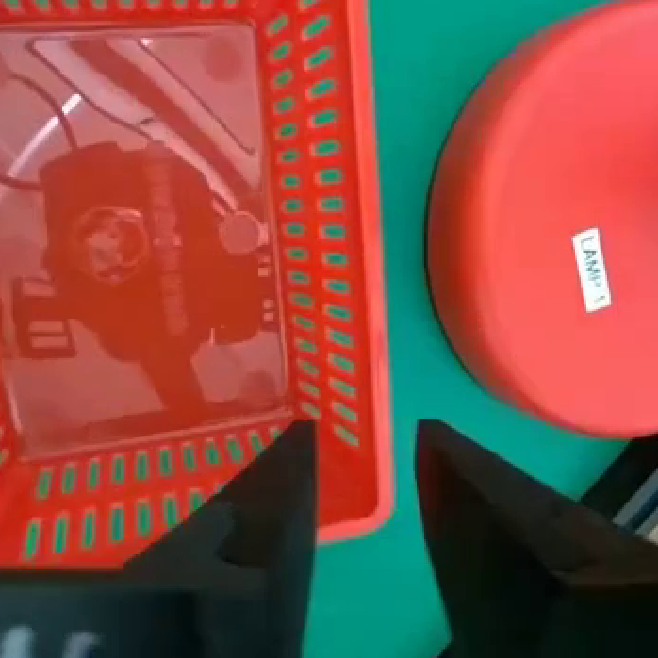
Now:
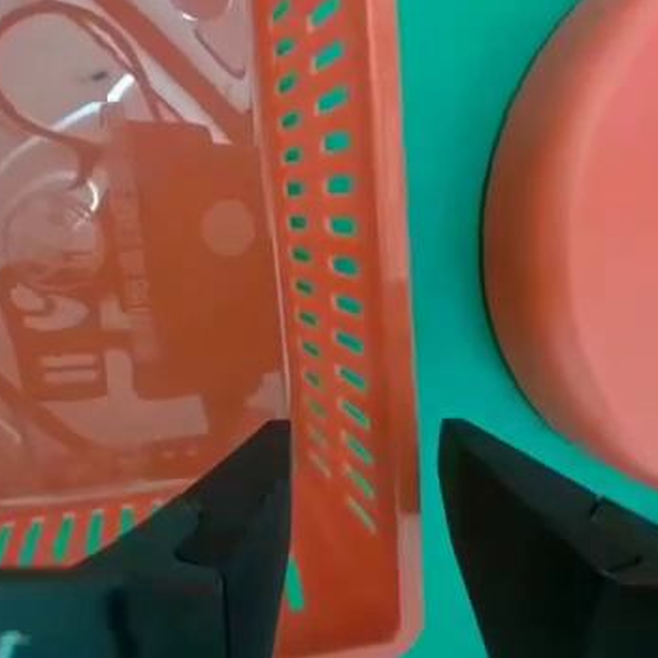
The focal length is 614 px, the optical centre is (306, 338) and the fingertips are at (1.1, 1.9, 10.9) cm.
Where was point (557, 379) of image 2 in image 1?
[481, 345]
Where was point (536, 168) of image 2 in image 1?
[464, 188]
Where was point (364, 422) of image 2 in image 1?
[349, 368]
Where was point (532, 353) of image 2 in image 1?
[463, 324]
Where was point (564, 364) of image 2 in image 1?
[485, 331]
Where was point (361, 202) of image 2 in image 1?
[348, 215]
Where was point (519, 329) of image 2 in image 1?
[453, 304]
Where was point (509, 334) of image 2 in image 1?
[446, 308]
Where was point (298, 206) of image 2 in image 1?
[296, 218]
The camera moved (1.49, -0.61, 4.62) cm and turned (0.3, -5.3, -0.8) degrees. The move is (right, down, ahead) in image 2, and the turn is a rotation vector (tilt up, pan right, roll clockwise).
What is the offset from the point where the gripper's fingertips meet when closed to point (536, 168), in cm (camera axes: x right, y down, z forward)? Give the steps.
In image 1: (464, 188)
Lens distortion: small
Corrected for the turn = (464, 188) rotated by (-0.3, 5.3, 0.8) degrees = (528, 190)
Parallax in y = 190 - 168 = 22 px
Pixels from centre = 190 - 338 = -148 px
Depth = (focal length * move down - pixels from centre * move ahead) / parallax = (614 * (-0.61) - (-148) * 4.62) / 22 = (-374.54 - (-683.76)) / 22 = 309.22 / 22 = 14.1 cm
Right of the camera = (x - centre x) * depth / focal length = (536 - 306) * 14.1 / 614 = 5.3 cm
Down from the camera = (y - centre y) * depth / focal length = (168 - 338) * 14.1 / 614 = -3.9 cm
Offset = (right, down, depth) - fingertips = (5.3, -3.9, 14.1) - (1.1, 1.9, 10.9) = (4.2, -5.8, 3.2) cm
Between the fingers? no
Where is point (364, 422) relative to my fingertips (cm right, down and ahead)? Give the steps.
In image 1: (349, 368)
Lens distortion: small
Corrected for the turn = (349, 368) rotated by (-0.3, 5.3, 0.8) degrees = (406, 373)
Parallax in y = 373 - 422 = -49 px
Pixels from centre = 373 - 338 = 35 px
Depth = (focal length * move down - pixels from centre * move ahead) / parallax = (614 * (-0.61) - 35 * 4.62) / (-49) = (-374.54 - 161.7) / (-49) = -536.24 / (-49) = 10.9 cm
Right of the camera = (x - centre x) * depth / focal length = (364 - 306) * 10.9 / 614 = 1.0 cm
Down from the camera = (y - centre y) * depth / focal length = (422 - 338) * 10.9 / 614 = 1.5 cm
Offset = (right, down, depth) - fingertips = (1.0, 1.5, 10.9) - (1.1, 1.9, 10.9) = (-0.1, -0.4, 0.0) cm
Between the fingers? yes
